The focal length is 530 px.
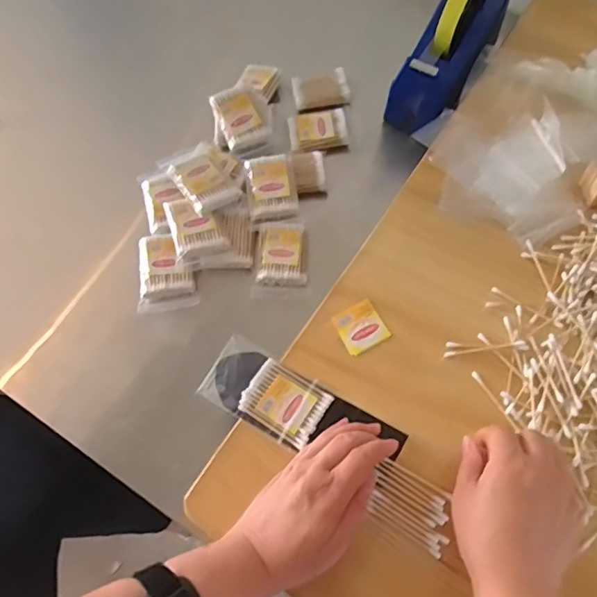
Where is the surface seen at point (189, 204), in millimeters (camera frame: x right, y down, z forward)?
(-125, -107, 604)

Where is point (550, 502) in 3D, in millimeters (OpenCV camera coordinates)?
(173, 140, 364)

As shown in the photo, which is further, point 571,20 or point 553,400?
point 571,20

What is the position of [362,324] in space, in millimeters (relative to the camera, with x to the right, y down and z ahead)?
(61, 25, 511)

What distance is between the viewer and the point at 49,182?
0.938 meters

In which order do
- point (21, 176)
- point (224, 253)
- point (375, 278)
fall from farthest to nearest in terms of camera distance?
point (21, 176), point (224, 253), point (375, 278)

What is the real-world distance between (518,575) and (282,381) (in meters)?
0.237

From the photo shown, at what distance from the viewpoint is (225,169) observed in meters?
0.633

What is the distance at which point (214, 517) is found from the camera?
439mm

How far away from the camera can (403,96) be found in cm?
61.6

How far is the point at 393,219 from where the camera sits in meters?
0.561

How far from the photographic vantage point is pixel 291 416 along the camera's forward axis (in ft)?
1.547

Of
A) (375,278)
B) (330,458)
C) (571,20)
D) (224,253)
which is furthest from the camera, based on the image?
(571,20)

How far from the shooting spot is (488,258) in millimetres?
532

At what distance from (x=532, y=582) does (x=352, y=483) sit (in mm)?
132

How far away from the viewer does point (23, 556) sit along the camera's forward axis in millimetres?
560

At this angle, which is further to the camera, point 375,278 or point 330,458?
point 375,278

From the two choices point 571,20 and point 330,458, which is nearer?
point 330,458

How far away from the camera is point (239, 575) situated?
36.7cm

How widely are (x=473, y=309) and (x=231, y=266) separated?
0.259m

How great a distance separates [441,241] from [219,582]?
37.3 cm

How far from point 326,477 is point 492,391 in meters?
0.178

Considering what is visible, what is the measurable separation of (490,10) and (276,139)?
294 mm
